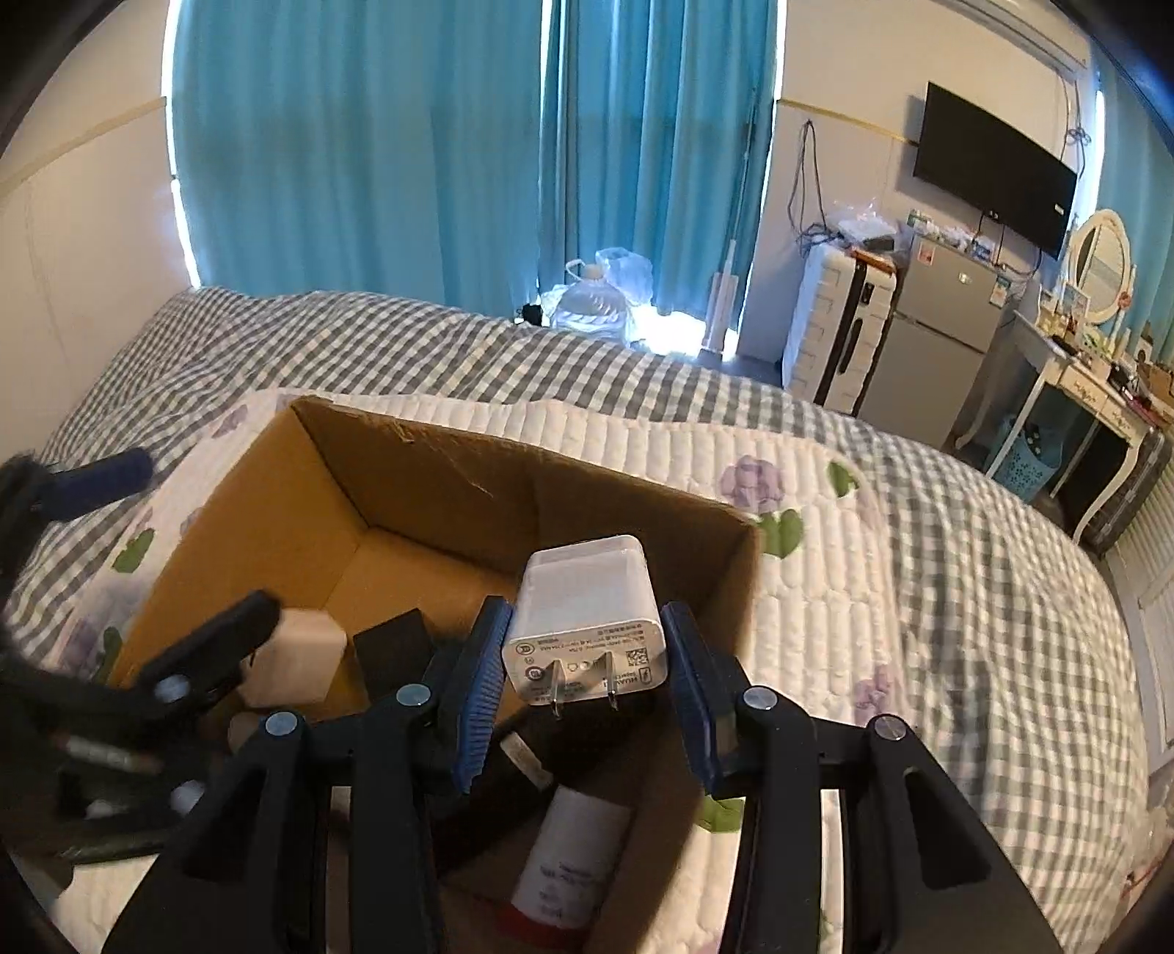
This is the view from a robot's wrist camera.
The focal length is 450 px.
**Question:** If the camera's axes are x forward, y left, z up, what are the coordinates of the white plug charger relative to the camera, in inches?
**Answer:** (4.2, 0.0, -1.1)

